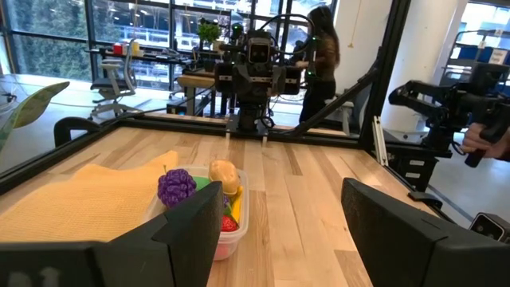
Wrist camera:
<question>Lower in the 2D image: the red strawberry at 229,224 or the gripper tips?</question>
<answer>In the 2D image, the red strawberry at 229,224 appears lower than the gripper tips.</answer>
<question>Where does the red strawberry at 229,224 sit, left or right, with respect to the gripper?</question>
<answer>Left!</answer>
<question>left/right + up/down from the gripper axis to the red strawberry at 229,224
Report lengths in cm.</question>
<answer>The gripper should go 4.4 cm left and 13.3 cm down.</answer>
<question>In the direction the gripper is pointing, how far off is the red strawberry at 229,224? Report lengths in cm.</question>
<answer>I'd say 15.6 cm.</answer>
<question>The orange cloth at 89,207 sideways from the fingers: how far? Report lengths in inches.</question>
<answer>It comes to 9.2 in left.</answer>
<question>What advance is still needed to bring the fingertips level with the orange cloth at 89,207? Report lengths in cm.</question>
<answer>19.3 cm forward.</answer>
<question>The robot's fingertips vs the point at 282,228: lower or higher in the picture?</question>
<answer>The robot's fingertips are higher in the picture.</answer>
